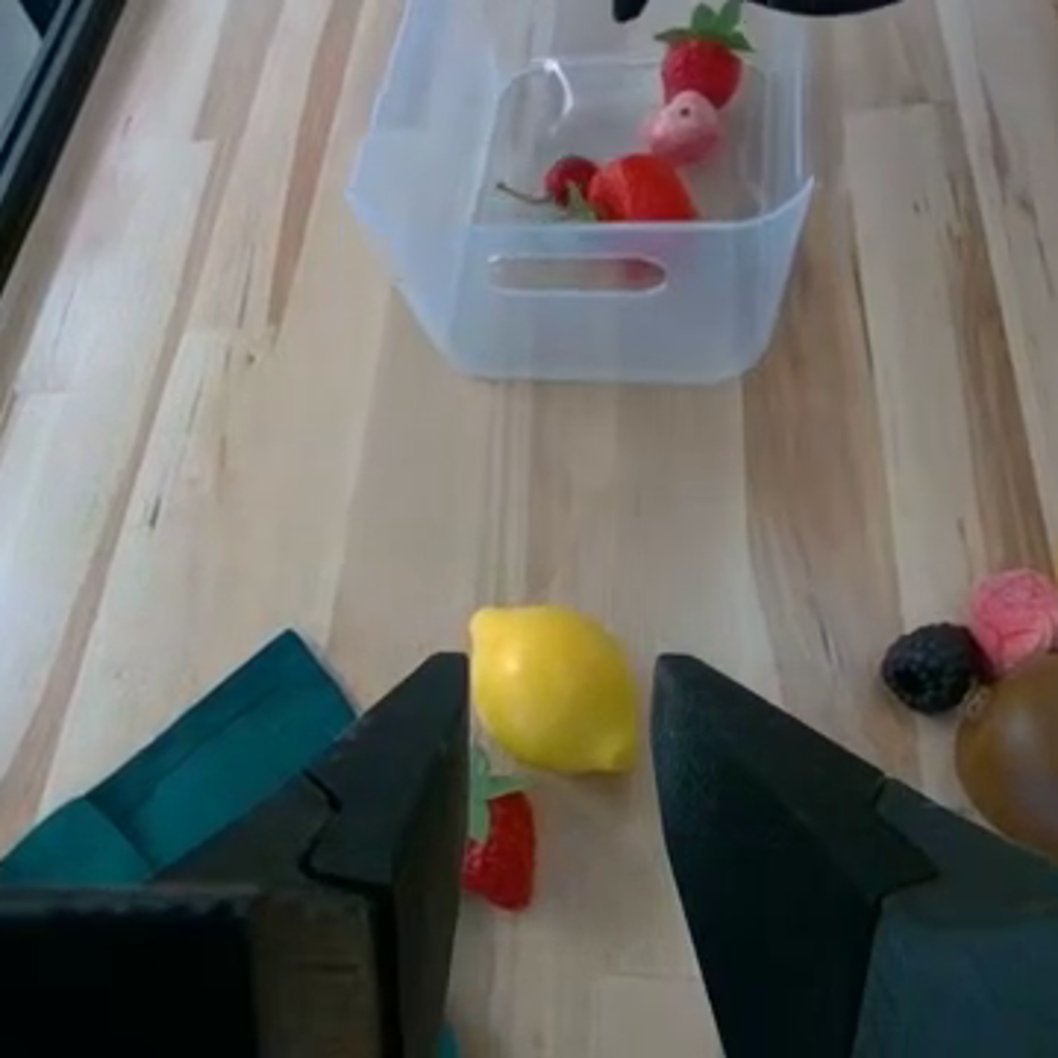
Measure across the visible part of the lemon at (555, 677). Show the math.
True size: about 4.6 cm
Edge pixels: (555, 606), (555, 771)
Size in pixels = 771 - 606 = 165 px
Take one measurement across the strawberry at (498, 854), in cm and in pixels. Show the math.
True size: about 3.5 cm
Edge pixels: (498, 777), (498, 906)
Size in pixels = 906 - 777 = 129 px
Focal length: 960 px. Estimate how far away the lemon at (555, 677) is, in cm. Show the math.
Distance = focal length * true size / size in pixels = 960 * 4.6 / 165 = 26.8 cm
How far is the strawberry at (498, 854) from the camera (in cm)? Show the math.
Distance = focal length * true size / size in pixels = 960 * 3.5 / 129 = 26.0 cm
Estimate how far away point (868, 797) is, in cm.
7.2
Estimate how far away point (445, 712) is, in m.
0.088
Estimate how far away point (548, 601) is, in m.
0.307
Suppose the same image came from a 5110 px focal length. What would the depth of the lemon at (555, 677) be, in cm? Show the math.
Distance = focal length * true size / size in pixels = 5110 * 4.6 / 165 = 142.5 cm
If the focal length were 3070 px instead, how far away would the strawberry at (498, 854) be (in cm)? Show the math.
Distance = focal length * true size / size in pixels = 3070 * 3.5 / 129 = 83.3 cm
